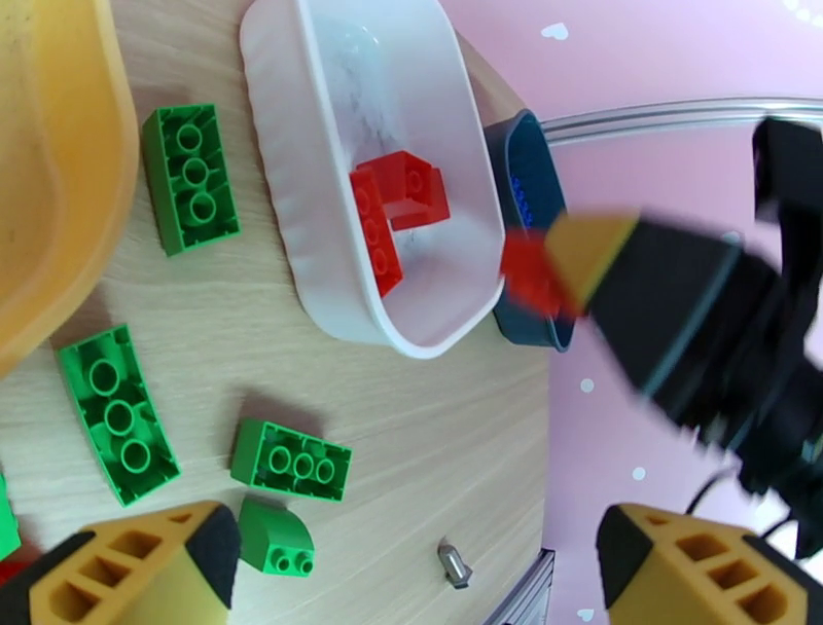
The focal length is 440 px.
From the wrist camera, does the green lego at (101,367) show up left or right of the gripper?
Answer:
From what I can see, left.
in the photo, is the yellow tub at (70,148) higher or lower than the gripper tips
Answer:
In the photo, the yellow tub at (70,148) appears higher than the gripper tips.
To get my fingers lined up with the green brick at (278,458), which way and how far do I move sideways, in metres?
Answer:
Maybe 0.068m to the left.
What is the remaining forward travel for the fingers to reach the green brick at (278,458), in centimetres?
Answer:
Around 8.5cm to go.
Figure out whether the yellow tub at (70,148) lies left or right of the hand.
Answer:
Left!
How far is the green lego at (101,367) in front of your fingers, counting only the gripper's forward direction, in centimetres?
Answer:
Approx. 4.5cm.
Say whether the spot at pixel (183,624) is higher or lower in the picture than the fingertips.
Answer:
The spot at pixel (183,624) is lower in the picture.
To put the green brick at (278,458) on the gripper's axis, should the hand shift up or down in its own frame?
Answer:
Go down.
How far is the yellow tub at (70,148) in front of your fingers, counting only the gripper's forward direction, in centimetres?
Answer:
That'd be 6.6cm.
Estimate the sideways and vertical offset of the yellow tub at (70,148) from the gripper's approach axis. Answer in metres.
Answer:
Move 0.128m to the left and 0.092m up.
